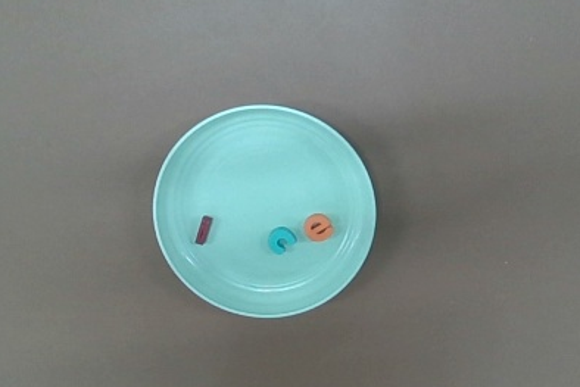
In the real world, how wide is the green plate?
19.6 centimeters
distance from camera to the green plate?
51.2 centimeters
